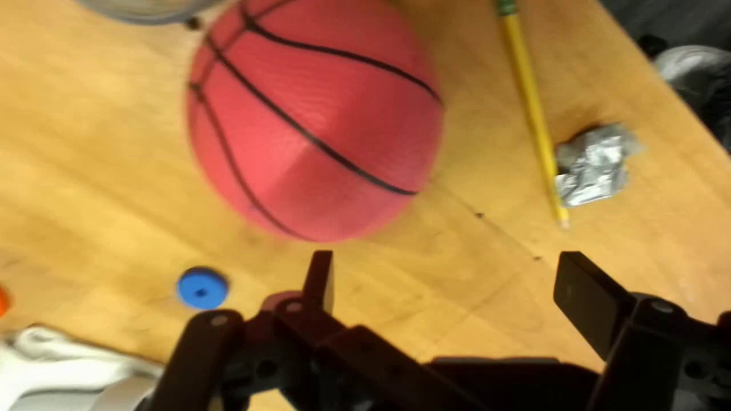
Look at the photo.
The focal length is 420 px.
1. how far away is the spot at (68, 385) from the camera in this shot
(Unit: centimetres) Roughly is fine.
36cm
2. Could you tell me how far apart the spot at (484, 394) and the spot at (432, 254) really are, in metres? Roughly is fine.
0.24m
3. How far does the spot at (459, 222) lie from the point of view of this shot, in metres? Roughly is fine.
0.31m
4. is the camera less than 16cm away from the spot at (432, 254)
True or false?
false
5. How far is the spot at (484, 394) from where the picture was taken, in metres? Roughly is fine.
0.09m
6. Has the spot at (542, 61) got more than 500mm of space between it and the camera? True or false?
false
